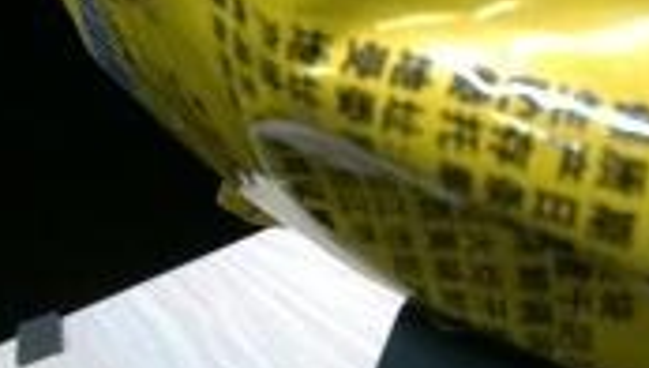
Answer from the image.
Which object has the greater depth, point (332,110) or point (155,324)? point (155,324)
Which object has the greater depth, point (305,321) or point (223,65)? point (305,321)
Which object has the greater depth, point (613,347) or point (384,324)? point (384,324)
How far off is point (467,189) from whoever took this picture, in mm? Number only. 55
